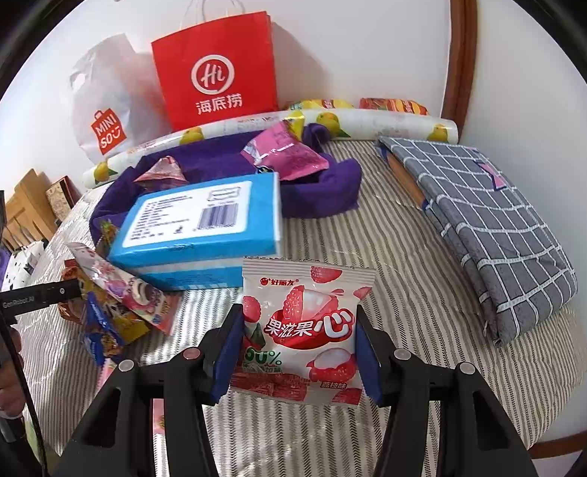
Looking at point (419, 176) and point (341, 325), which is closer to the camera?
point (341, 325)

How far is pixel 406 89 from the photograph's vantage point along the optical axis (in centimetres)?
45.3

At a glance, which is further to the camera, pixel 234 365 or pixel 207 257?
pixel 207 257

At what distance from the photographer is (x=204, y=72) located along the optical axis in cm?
32.7

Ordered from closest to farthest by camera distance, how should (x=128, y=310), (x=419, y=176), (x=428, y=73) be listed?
(x=128, y=310)
(x=419, y=176)
(x=428, y=73)

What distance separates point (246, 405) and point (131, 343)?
0.386 feet

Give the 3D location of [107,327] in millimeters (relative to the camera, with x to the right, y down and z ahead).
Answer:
(-141, 64, 122)

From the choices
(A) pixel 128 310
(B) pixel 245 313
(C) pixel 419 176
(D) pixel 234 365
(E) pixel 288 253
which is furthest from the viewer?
(C) pixel 419 176

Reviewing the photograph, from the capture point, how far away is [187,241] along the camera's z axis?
0.505ft

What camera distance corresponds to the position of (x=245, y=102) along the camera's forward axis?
15.18 inches

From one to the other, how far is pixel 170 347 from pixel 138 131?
45.1 cm

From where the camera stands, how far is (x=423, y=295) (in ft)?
0.558

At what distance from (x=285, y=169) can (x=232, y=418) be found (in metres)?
0.257

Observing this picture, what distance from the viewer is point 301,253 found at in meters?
0.214

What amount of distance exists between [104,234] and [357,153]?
1.258ft

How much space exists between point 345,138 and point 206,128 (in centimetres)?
25.8

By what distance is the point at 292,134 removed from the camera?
27.0cm

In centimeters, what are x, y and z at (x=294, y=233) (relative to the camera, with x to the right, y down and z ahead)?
(0.1, -0.5, 23.5)

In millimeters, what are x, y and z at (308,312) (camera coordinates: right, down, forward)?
(7, 34, 103)

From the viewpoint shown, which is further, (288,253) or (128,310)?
(288,253)

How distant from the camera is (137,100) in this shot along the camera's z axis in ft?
1.081

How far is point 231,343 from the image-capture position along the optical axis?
0.084 meters

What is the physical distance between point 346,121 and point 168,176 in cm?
31.1
